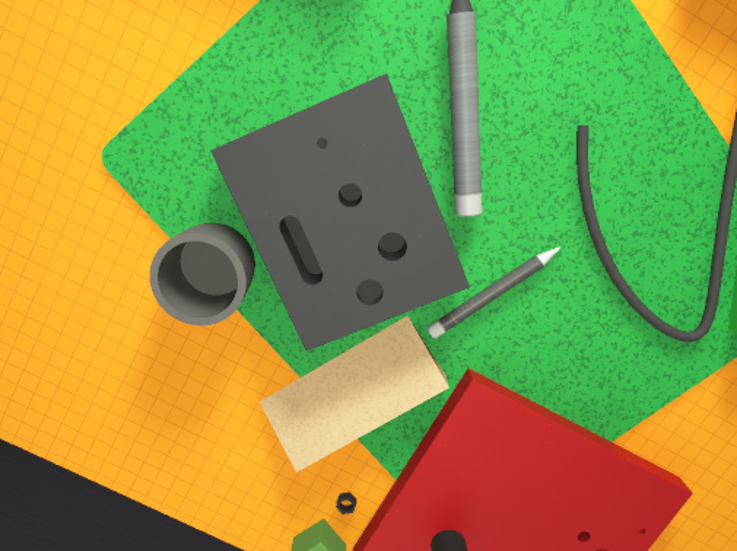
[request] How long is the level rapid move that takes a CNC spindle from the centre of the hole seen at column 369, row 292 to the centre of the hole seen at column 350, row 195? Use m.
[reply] 0.06 m
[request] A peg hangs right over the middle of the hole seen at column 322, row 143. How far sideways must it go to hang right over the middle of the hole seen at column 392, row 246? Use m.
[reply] 0.07 m
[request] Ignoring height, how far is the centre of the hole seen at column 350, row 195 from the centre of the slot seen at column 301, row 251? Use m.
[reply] 0.04 m
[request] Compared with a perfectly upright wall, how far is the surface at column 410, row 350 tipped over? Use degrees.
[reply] 69°
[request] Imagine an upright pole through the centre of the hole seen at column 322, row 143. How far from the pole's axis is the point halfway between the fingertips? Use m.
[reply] 0.07 m
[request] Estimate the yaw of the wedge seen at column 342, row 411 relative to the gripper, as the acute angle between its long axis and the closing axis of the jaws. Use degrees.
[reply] 32°
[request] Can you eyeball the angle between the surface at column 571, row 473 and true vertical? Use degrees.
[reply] 90°
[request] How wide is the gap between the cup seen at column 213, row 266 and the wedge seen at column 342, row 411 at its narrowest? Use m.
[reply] 0.07 m
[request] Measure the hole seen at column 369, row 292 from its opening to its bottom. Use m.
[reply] 0.01 m
